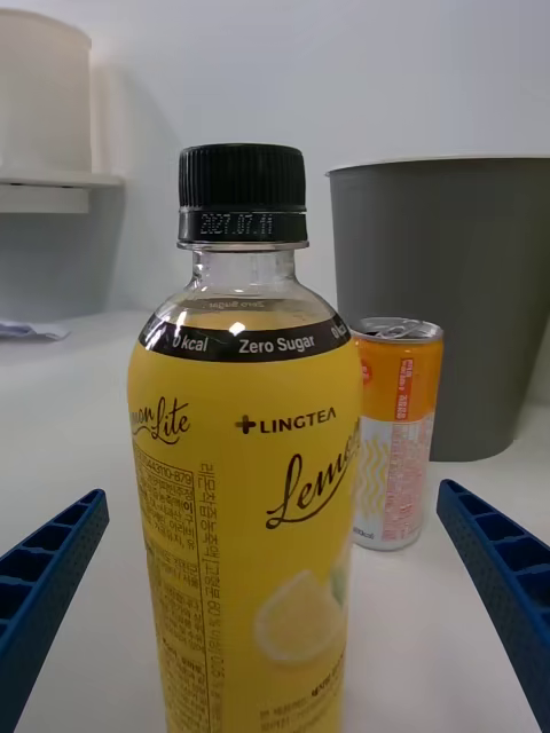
> Would the dark bottle cap at x=240, y=191 be narrow enough to fit between fingers spread 1 cm apart?
no
> The dark bottle cap at x=240, y=191 is the destination. Which way should the gray bin at x=478, y=253 be pushed: left or right?
left
> Camera-relative depth: does the gray bin at x=478, y=253 move closer or farther to get to the dark bottle cap at x=240, y=191?
closer
